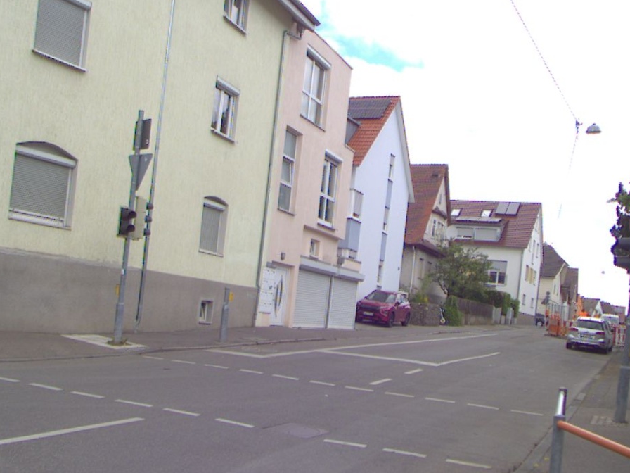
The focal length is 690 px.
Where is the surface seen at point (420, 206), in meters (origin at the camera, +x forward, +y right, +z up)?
(51.56, 7.74, 2.07)

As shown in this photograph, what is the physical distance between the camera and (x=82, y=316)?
49.1 feet

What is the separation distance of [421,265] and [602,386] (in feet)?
114

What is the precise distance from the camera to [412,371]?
14561 mm

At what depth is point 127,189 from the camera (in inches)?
627

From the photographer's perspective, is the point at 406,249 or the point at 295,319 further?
the point at 406,249

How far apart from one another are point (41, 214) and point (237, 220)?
259 inches

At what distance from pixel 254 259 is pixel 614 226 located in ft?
38.5

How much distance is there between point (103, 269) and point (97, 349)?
8.16 ft

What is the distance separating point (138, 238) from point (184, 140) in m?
3.91

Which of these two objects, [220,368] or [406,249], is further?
[406,249]

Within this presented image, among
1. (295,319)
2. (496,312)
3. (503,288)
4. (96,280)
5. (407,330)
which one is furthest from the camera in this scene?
(503,288)

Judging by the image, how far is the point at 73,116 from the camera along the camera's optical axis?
14.9 m

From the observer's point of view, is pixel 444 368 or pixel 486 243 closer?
pixel 444 368

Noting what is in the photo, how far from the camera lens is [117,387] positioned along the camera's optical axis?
9.61 m

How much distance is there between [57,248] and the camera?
47.8 ft

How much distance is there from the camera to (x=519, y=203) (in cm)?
7154

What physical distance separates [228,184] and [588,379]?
10712 mm

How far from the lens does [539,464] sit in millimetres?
7305

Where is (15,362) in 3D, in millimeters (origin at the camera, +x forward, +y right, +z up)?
(10997, -4783, -1941)

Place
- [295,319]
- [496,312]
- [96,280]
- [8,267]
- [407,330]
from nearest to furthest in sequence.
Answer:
1. [8,267]
2. [96,280]
3. [295,319]
4. [407,330]
5. [496,312]

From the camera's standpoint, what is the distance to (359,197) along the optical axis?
115 ft

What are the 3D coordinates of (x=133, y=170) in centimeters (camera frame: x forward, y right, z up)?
(1457, -373, 128)
